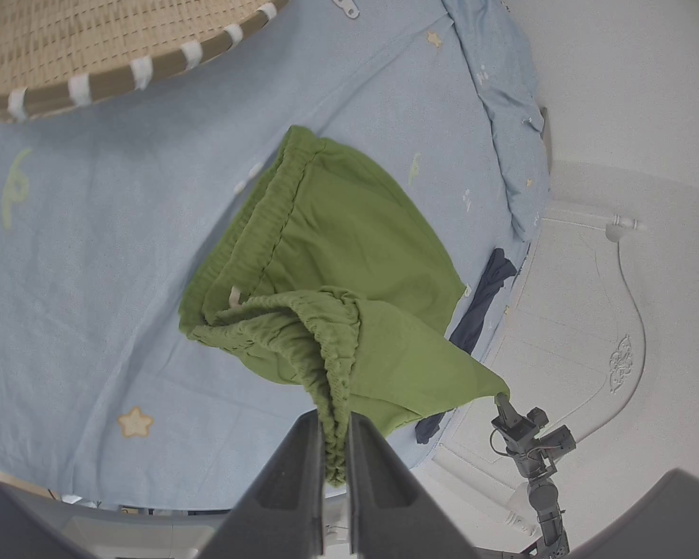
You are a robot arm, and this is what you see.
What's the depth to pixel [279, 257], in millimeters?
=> 203 millimeters
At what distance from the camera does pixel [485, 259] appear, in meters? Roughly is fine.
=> 0.64 meters
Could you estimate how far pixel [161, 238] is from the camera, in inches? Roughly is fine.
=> 6 inches
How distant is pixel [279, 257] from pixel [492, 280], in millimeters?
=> 619 millimeters
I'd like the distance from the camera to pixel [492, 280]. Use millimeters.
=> 626 millimeters
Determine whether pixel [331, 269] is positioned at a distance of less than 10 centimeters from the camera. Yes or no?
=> no
